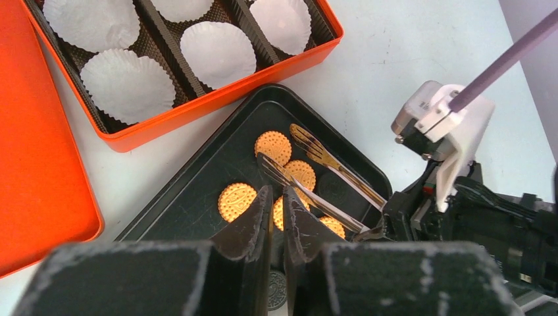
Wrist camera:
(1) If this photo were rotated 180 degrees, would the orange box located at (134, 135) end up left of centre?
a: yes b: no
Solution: b
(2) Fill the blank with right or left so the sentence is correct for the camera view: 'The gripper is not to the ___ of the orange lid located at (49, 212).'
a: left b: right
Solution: a
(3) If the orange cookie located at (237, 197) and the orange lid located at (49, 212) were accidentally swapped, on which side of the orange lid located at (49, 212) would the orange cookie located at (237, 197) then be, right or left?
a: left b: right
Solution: a
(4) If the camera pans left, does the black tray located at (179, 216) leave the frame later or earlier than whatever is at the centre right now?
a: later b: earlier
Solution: a
